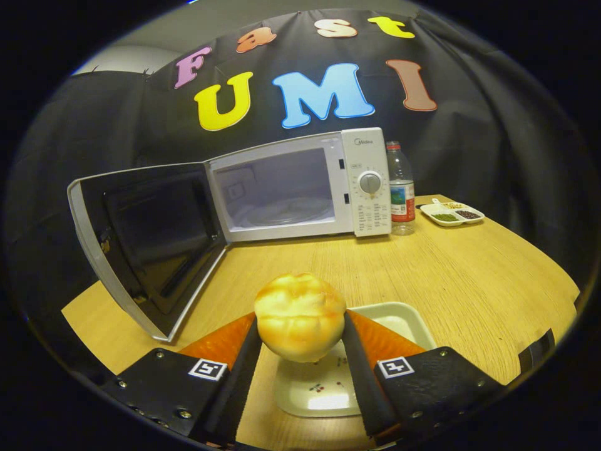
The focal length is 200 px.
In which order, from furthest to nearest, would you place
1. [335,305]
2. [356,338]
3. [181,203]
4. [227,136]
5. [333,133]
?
1. [227,136]
2. [333,133]
3. [181,203]
4. [335,305]
5. [356,338]

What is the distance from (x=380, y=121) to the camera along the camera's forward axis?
0.590 m

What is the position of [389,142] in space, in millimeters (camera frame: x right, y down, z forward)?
(176, -192, 351)

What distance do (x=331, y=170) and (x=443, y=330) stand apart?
350 millimetres

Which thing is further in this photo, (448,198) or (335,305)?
(448,198)

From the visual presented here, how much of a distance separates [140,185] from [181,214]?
115mm

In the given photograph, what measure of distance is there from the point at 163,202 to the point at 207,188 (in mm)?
168

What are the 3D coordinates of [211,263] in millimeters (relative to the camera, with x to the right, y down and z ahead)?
(-176, 84, 370)

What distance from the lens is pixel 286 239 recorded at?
0.487 m

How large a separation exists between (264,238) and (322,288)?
361mm

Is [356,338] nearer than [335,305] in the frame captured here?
Yes

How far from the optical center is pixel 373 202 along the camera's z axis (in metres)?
0.366

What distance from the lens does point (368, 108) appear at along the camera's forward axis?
58.1cm

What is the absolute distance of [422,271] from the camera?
26.4 cm

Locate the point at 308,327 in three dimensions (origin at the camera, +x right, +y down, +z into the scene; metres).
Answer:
(0.005, 0.066, 0.103)

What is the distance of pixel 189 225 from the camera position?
0.325 meters

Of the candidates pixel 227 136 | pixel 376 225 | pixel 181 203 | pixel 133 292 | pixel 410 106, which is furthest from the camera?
pixel 227 136

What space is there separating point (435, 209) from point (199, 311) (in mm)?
589

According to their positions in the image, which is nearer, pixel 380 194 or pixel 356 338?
pixel 356 338

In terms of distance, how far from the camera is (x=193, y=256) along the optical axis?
319 millimetres

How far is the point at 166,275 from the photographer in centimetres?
22.4

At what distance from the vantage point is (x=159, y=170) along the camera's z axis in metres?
0.232

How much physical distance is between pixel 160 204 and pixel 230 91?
2.490ft
